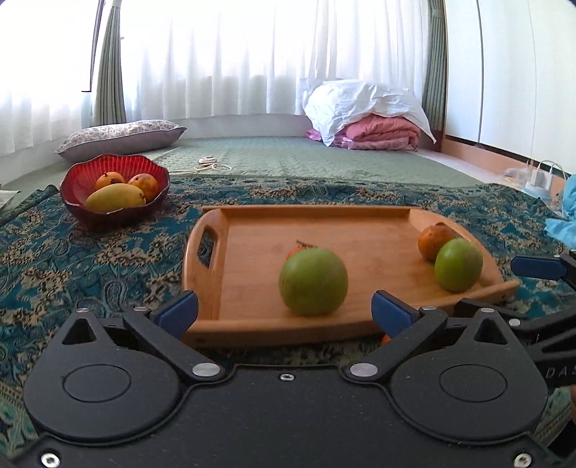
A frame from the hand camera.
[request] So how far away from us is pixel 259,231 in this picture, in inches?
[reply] Somewhere near 14.6 inches.
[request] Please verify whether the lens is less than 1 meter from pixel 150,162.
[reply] Yes
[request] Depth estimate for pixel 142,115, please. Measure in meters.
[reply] Estimated at 1.459 meters.
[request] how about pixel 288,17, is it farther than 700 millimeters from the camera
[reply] Yes
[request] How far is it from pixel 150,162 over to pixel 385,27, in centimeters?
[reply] I'd say 180.2 centimeters.
